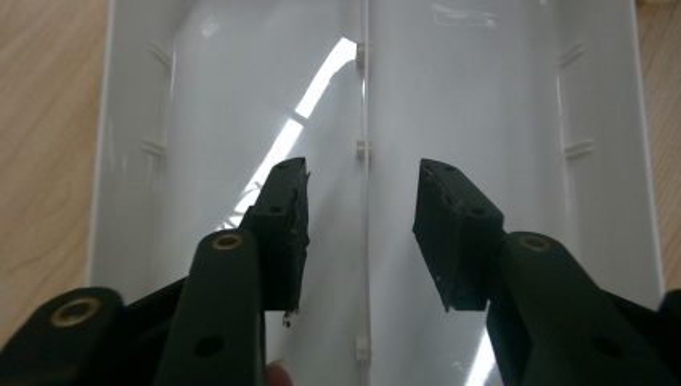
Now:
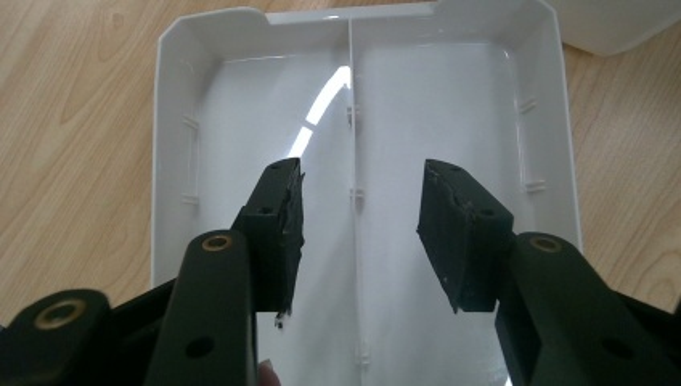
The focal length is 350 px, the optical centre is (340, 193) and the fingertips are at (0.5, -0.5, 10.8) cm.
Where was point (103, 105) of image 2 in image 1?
[49, 32]
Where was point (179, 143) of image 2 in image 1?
[144, 77]
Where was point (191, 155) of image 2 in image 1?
[160, 94]
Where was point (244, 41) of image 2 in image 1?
out of view
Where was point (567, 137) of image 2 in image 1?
[635, 81]
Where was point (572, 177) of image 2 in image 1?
[642, 128]
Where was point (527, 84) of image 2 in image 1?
[572, 29]
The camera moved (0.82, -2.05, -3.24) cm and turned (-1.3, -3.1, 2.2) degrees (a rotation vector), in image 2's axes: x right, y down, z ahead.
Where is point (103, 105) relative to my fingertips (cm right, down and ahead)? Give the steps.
In image 1: (49, 32)
Lens distortion: small
With the camera's turn undone = (49, 32) rotated by (1.3, 3.1, -2.2) degrees = (71, 40)
Disparity in y = 40 − 105 = -65 px
Pixels from centre = 40 − 193 = -153 px
Depth = (focal length × move down − pixels from centre × move ahead) ÷ disparity = (350 × (-2.05) − (-153) × (-3.24)) ÷ (-65) = (-717.5 − 495.72) ÷ (-65) = -1213.22 ÷ (-65) = 18.7 cm
Right of the camera = (x − centre x) × depth ÷ focal length = (103 − 340) × 18.7 ÷ 350 = -12.7 cm
Down from the camera = (y − centre y) × depth ÷ focal length = (105 − 193) × 18.7 ÷ 350 = -4.7 cm
Offset = (right, down, depth) − fingertips = (-12.7, -4.7, 18.7) − (0.5, -0.5, 10.8) = (-13.2, -4.2, 7.9) cm
Would the fingertips close on that exact spot? no
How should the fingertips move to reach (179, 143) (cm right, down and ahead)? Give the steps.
In image 1: (144, 77)
Lens distortion: small
With the camera's turn undone = (144, 77) rotated by (1.3, 3.1, -2.2) degrees = (163, 79)
Disparity in y = 79 − 143 = -64 px
Pixels from centre = 79 − 193 = -114 px
Depth = (focal length × move down − pixels from centre × move ahead) ÷ disparity = (350 × (-2.05) − (-114) × (-3.24)) ÷ (-64) = (-717.5 − 369.36) ÷ (-64) = -1086.86 ÷ (-64) = 17.0 cm
Right of the camera = (x − centre x) × depth ÷ focal length = (179 − 340) × 17.0 ÷ 350 = -7.8 cm
Down from the camera = (y − centre y) × depth ÷ focal length = (143 − 193) × 17.0 ÷ 350 = -2.4 cm
Offset = (right, down, depth) − fingertips = (-7.8, -2.4, 17.0) − (0.5, -0.5, 10.8) = (-8.3, -1.9, 6.2) cm
Would the fingertips close on that exact spot? no
